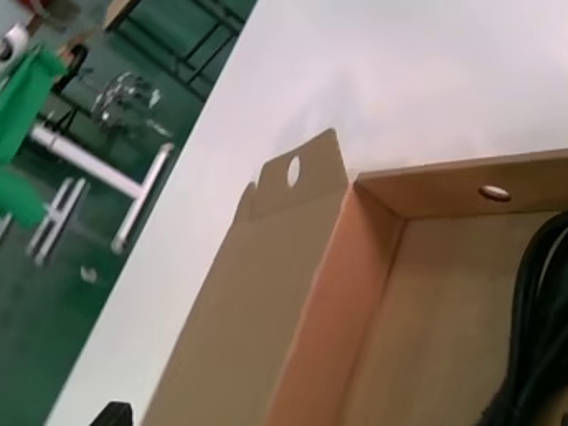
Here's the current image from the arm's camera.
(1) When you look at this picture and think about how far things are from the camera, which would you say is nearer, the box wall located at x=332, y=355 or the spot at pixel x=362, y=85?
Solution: box wall located at x=332, y=355
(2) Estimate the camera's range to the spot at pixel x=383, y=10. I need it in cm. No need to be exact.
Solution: 60
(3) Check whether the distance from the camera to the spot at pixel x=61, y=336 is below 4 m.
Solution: yes
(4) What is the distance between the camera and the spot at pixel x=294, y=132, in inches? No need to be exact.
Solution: 24
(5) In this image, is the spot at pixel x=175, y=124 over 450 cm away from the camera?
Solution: no
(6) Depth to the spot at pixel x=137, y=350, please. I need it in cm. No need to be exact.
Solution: 61
